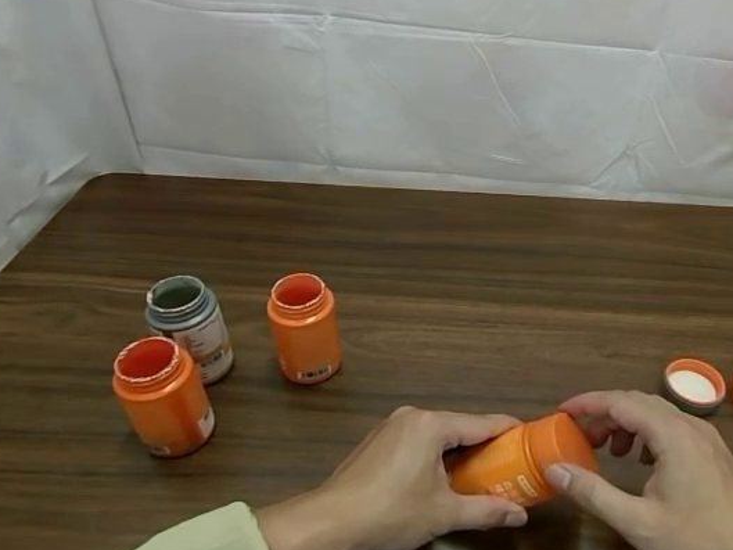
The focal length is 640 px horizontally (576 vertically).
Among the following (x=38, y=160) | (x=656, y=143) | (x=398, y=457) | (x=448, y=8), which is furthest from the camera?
(x=38, y=160)

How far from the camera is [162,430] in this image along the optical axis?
518 millimetres

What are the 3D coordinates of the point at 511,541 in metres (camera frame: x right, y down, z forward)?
(0.104, 0.206, 0.476)

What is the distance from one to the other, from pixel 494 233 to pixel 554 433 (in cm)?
34.5

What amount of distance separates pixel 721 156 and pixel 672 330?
0.254 meters

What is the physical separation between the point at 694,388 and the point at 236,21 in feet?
1.936

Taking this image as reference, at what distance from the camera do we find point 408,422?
42.1 cm

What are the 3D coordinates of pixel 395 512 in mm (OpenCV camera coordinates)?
(19, 147, 392)

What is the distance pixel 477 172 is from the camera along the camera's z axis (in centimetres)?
76.3

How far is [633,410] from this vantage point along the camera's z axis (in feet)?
1.291

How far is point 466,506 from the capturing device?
0.418 metres

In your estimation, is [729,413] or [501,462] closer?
[501,462]

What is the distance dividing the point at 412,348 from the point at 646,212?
0.355 m

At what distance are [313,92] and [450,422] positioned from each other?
0.451 metres

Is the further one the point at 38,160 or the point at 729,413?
the point at 38,160

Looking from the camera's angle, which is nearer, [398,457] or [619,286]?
[398,457]

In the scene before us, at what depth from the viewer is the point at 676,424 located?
0.370m

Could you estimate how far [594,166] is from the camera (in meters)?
0.727

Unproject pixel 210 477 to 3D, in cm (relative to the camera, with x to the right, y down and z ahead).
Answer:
(-11.3, 16.5, 53.8)

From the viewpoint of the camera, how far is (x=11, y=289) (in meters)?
0.710

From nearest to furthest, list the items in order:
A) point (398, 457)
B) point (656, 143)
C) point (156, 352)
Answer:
point (398, 457) → point (156, 352) → point (656, 143)

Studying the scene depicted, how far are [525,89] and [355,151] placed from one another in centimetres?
22.0

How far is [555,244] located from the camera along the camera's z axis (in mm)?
700
